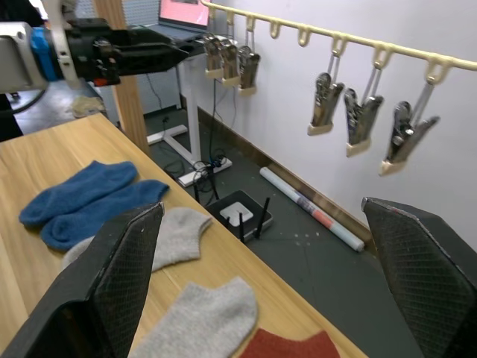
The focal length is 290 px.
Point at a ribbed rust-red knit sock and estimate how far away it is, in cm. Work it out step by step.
Pixel: (265, 344)
Endpoints: (249, 343), (332, 343)
Apparent size = 332 - 249 = 83 px
Real size ~ 8.8 cm
Distance = focal length * real size / apparent size = 290 * 8.8 / 83 = 30.7 cm
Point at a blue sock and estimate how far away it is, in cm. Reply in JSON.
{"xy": [100, 179], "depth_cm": 49.8}
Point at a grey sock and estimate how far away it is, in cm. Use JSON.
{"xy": [207, 322], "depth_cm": 32.3}
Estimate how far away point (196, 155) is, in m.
1.517
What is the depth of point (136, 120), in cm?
65.5
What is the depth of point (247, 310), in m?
0.337
